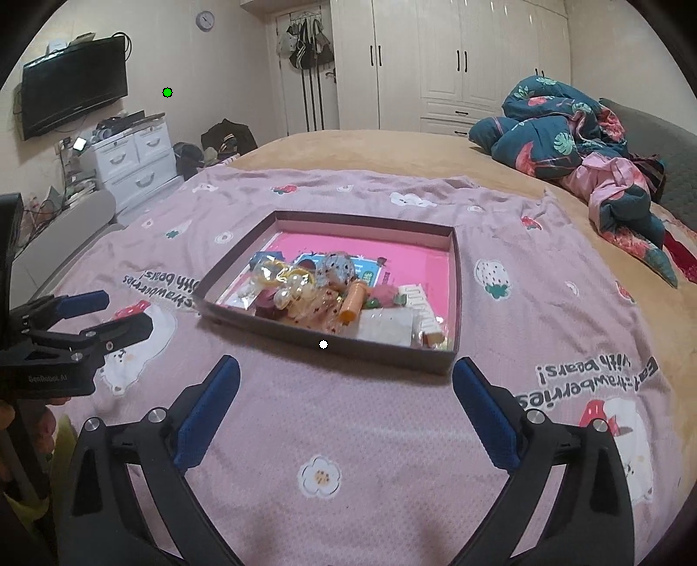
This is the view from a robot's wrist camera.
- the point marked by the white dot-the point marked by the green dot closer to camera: the point marked by the white dot
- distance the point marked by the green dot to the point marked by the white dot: 2350 mm
